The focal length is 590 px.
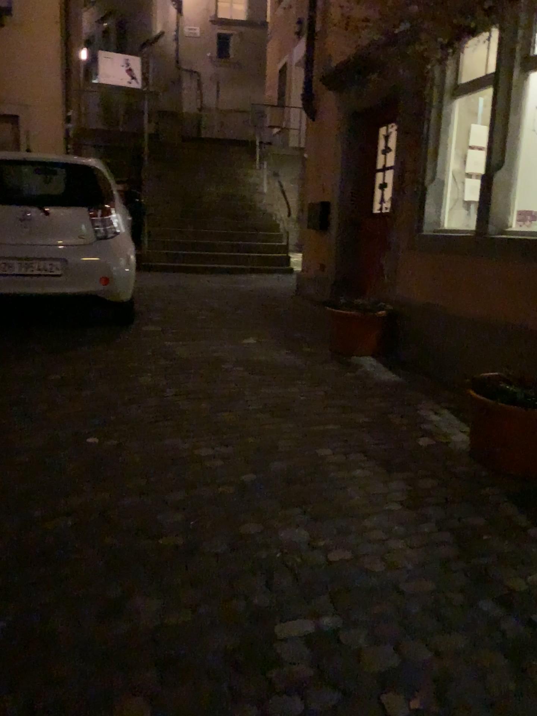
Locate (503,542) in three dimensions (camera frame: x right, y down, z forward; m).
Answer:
(0.89, 0.73, 2.24)

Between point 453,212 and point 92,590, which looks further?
point 453,212

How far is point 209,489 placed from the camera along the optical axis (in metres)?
2.57

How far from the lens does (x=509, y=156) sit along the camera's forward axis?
3.44 metres

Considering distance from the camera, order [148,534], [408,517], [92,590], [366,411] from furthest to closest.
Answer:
1. [366,411]
2. [408,517]
3. [148,534]
4. [92,590]

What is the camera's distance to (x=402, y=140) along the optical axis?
4477mm

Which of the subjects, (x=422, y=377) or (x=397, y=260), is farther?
(x=397, y=260)

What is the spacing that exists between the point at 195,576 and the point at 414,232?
3.32m

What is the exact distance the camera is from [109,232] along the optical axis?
192 inches

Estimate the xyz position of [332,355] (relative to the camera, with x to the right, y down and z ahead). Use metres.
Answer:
(0.50, 0.04, 4.57)

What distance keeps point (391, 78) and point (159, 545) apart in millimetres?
3584

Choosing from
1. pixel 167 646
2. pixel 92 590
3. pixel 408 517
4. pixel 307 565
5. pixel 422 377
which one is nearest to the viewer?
pixel 167 646

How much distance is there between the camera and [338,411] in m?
3.49

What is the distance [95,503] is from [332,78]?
3.28 meters

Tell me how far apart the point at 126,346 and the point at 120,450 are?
5.90ft

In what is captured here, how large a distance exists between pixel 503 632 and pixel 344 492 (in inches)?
36.0

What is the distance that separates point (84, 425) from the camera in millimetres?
3191

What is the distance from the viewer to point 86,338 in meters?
4.77

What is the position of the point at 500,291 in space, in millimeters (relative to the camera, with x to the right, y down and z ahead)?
(1354, -344, 3447)

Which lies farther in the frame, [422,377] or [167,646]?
[422,377]

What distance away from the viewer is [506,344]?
333 centimetres

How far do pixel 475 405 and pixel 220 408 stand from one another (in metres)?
1.42

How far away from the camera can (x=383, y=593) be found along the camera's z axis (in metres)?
1.96
